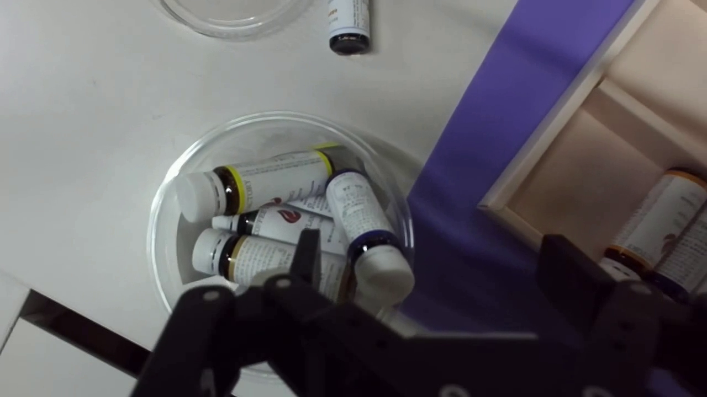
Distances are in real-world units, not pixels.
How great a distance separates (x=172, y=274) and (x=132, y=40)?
157 millimetres

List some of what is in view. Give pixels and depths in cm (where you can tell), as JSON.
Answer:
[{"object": "yellow-banded bottle", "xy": [281, 177], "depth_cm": 19.6}, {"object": "gold-banded bottle", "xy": [258, 258], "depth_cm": 18.8}, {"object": "white cap", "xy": [385, 275], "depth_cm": 15.9}, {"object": "clear round bowl", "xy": [276, 116]}]

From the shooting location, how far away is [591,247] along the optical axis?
0.241m

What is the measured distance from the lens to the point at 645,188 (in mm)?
241

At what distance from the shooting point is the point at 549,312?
9.68 inches

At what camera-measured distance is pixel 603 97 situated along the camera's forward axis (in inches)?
8.78

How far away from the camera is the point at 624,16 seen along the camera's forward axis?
0.783 ft

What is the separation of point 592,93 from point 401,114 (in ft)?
0.349

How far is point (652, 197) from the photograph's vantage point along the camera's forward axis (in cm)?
22.8

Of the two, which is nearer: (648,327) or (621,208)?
(648,327)

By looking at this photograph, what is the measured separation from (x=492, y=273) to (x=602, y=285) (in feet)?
0.407

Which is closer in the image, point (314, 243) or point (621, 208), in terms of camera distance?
point (314, 243)

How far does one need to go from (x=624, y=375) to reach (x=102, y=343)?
285mm

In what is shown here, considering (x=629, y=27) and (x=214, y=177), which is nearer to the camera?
(x=214, y=177)

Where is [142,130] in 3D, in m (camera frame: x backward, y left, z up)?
(-0.254, 0.133, 0.044)

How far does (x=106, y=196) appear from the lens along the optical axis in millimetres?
255

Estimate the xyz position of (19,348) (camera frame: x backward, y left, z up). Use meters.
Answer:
(-0.255, 0.212, -0.093)

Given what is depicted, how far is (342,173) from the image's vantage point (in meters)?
0.209
